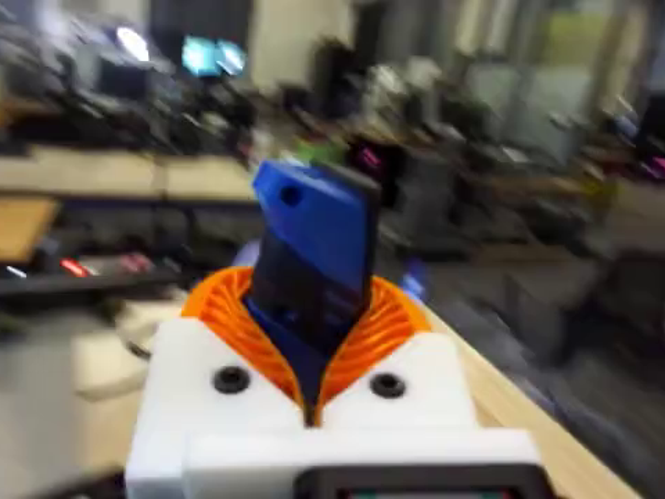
* **depth order the spot at (304, 215) vs the spot at (94, 171) - farther:** the spot at (94, 171)
* **more distant of the spot at (631, 377) / the spot at (150, 54):** the spot at (150, 54)
* **camera range to the spot at (608, 365):** 2.88 meters
* **the spot at (492, 279) range from camera:** 3.74 meters
